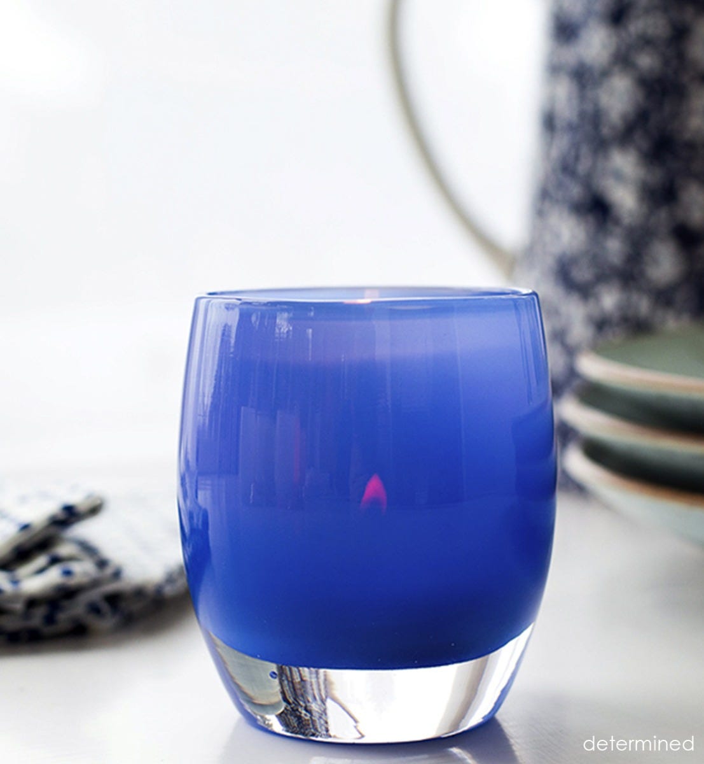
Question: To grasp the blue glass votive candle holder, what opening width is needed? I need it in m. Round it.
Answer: Looks like 0.07m.

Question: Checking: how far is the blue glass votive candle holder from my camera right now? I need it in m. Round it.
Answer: About 0.29m.

